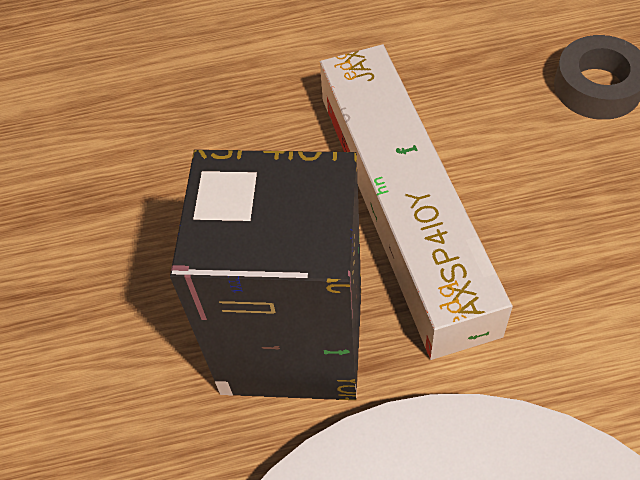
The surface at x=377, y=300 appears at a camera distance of 0.462 m.
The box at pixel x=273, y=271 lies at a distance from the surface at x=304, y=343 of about 0.060 m.
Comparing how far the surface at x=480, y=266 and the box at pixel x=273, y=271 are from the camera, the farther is the surface at x=480, y=266.
